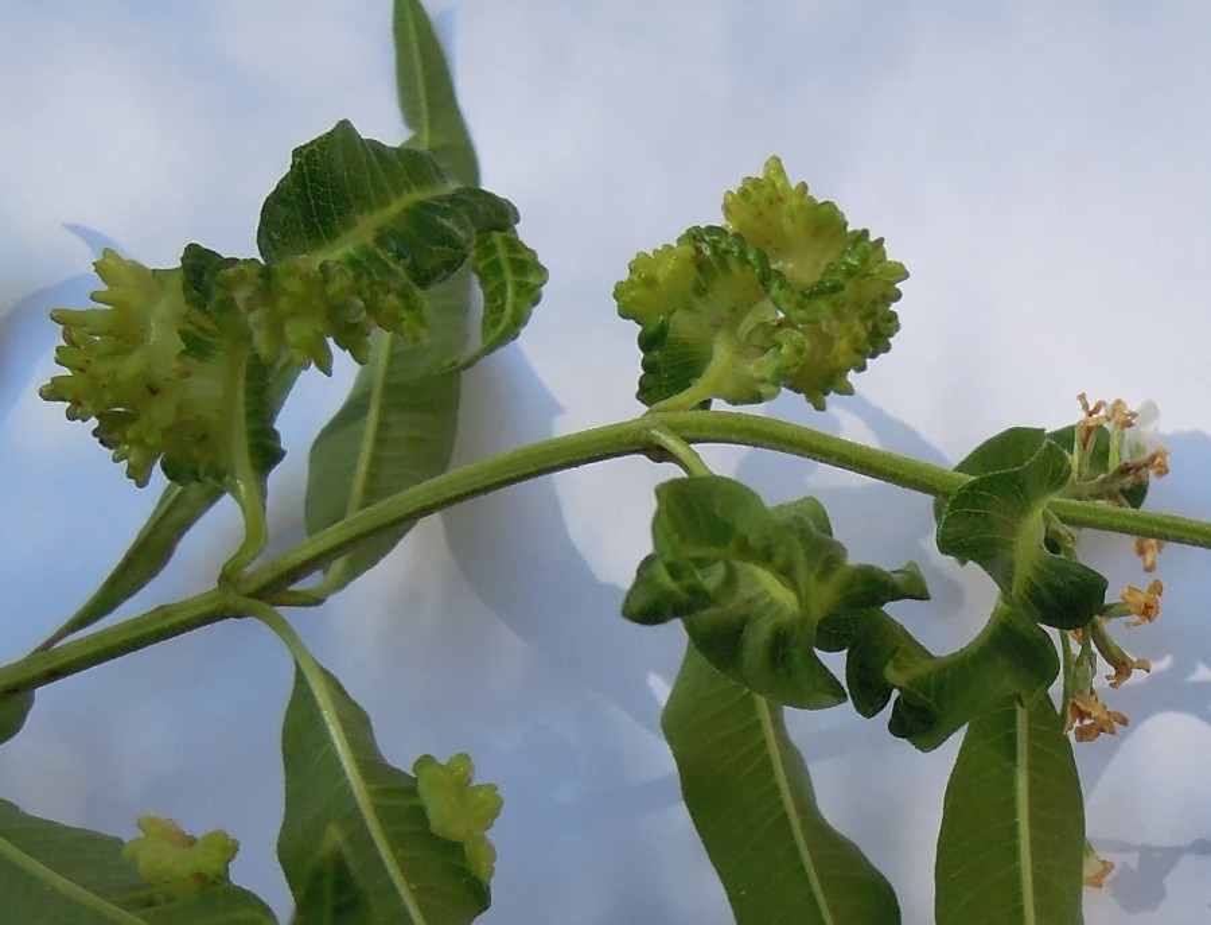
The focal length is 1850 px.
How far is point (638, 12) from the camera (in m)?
0.252
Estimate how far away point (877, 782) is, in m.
0.229
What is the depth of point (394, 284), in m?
0.176
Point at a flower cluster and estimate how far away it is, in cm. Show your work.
Position in the image: (1140, 606)
Edge pixels: (1094, 738), (1118, 399)
Span in pixels = sqrt((1118 - 1094)^2 + (738 - 399)^2) = 340 px
True span ≈ 3.6 cm
Depth = focal length * true span / span in pixels = 1850 * 3.6 / 340 = 19.6 cm
